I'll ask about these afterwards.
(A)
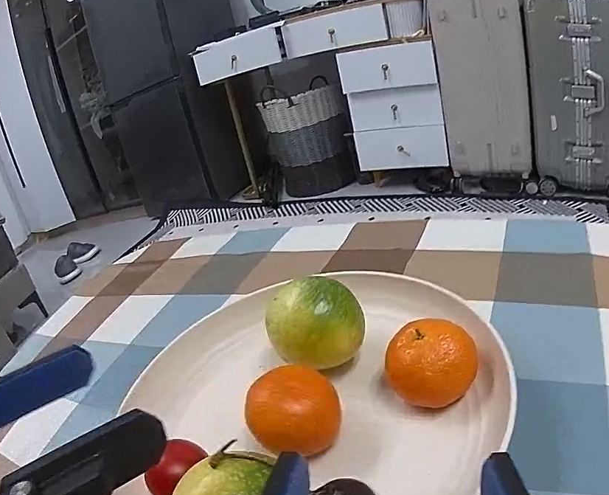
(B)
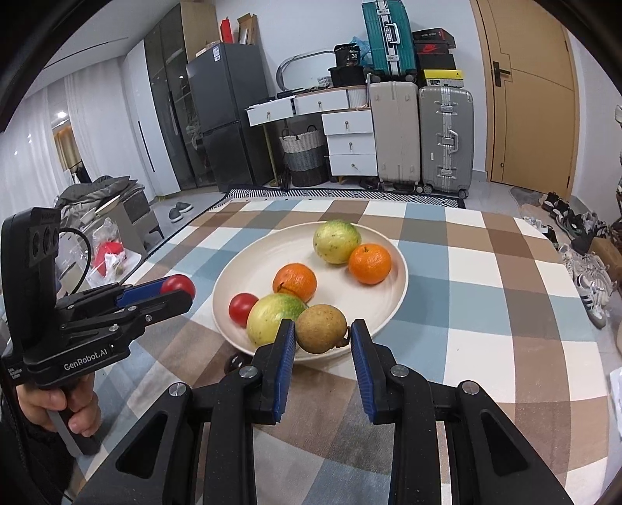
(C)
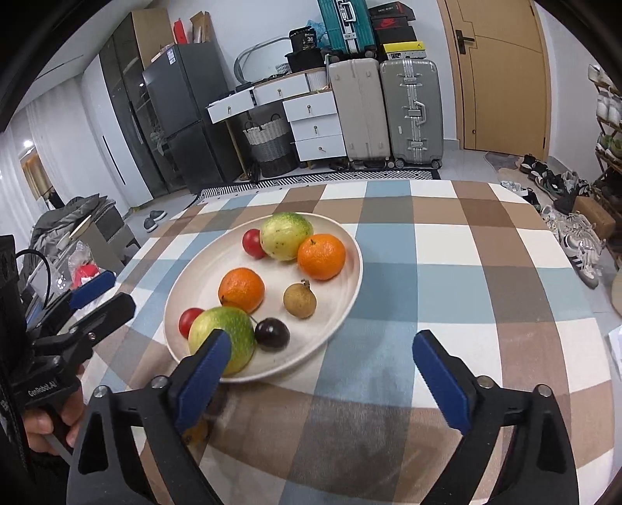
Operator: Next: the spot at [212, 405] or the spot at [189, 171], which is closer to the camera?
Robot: the spot at [212, 405]
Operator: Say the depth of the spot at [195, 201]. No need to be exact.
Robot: 1.8 meters
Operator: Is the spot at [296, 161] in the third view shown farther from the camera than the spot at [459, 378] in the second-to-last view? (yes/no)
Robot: yes
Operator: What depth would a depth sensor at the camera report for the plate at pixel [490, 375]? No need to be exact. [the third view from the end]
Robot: 0.2 meters
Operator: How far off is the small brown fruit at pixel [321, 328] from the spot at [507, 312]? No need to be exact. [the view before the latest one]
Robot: 0.2 meters
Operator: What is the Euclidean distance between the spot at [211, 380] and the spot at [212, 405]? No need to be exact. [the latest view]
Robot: 0.1 meters
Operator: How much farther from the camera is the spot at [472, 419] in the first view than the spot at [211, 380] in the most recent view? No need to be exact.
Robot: 0.1 meters
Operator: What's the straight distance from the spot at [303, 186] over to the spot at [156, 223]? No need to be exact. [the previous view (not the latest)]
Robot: 1.2 meters
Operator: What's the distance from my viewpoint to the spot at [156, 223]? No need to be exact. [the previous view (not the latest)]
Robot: 1.5 meters
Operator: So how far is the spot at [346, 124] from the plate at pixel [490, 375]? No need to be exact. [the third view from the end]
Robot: 1.7 meters
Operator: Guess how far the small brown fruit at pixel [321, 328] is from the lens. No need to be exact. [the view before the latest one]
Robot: 0.1 meters
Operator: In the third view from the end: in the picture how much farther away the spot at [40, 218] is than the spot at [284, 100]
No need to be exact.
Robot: 1.3 meters
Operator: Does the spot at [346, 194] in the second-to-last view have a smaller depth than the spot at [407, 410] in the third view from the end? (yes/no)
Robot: no
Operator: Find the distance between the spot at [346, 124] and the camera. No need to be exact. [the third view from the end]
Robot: 1.8 meters
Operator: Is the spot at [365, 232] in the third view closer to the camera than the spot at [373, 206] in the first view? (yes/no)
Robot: yes
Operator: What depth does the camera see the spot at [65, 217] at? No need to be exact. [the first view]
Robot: 2.8 meters
